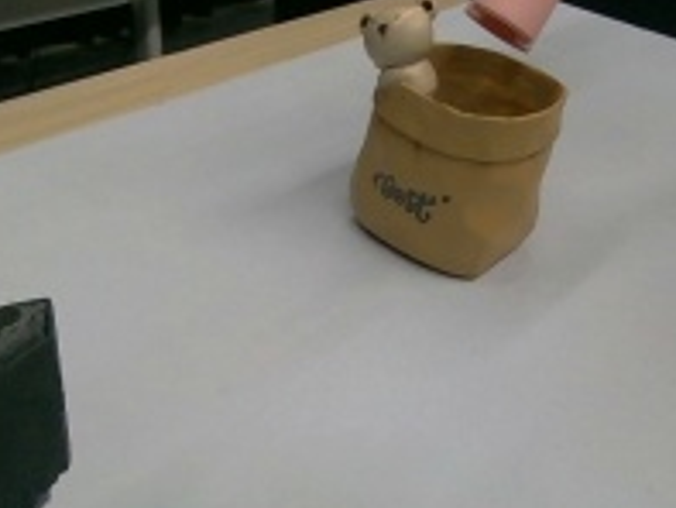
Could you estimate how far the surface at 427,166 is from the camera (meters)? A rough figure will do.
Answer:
0.30 meters
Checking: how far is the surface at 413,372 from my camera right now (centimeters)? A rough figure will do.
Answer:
28 centimeters
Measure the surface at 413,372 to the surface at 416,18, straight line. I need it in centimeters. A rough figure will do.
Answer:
14 centimeters
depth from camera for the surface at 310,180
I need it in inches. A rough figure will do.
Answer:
15 inches
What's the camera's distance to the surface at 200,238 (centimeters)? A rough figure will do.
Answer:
34 centimeters
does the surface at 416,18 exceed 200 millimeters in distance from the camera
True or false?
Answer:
true
